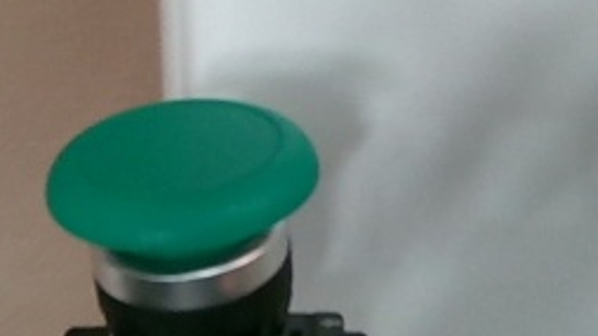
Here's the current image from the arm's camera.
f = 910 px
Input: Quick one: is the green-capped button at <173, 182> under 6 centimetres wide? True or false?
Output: true
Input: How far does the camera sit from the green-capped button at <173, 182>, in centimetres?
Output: 12.7
